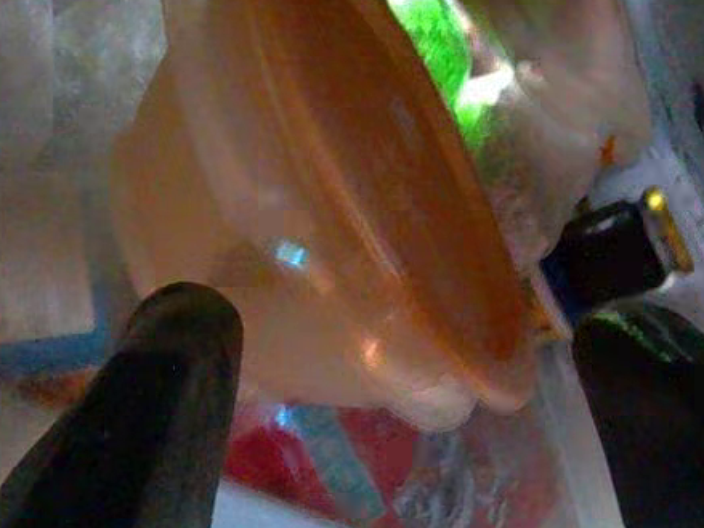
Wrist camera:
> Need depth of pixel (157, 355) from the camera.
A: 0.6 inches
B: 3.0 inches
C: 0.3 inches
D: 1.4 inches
B: 3.0 inches
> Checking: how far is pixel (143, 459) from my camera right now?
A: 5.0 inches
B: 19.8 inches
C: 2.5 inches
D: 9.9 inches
C: 2.5 inches
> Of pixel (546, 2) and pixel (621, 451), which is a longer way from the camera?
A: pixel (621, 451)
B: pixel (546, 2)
B: pixel (546, 2)
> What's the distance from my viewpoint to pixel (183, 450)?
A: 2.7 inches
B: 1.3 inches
A: 2.7 inches
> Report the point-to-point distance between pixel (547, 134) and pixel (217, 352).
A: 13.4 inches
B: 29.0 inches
A: 13.4 inches
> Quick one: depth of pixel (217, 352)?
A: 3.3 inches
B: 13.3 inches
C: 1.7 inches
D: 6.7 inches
A: 3.3 inches
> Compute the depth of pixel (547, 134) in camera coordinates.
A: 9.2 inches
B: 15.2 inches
B: 15.2 inches
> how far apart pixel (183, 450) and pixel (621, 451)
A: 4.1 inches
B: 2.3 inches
B: 2.3 inches
